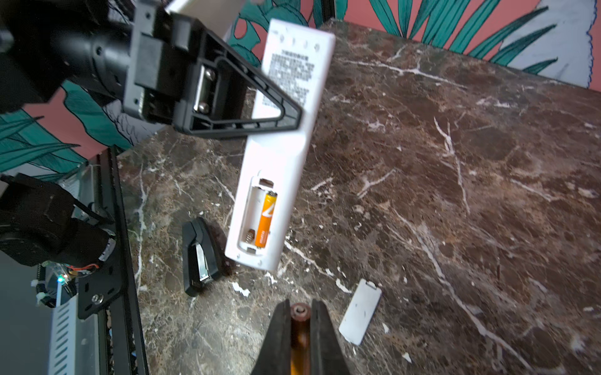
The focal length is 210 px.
Tell me how far into the scene pixel x=361, y=282 sits, measured from the camera.
A: 4.6 inches
B: 9.7 inches
B: 9.7 inches
what depth is pixel x=140, y=172 at
A: 2.6 inches
B: 5.0 inches
C: 9.6 inches
D: 18.4 inches
D: 18.4 inches
Who's farther from the camera here, pixel x=287, y=77 or pixel x=196, y=334?
A: pixel x=287, y=77
B: pixel x=196, y=334
B: pixel x=196, y=334
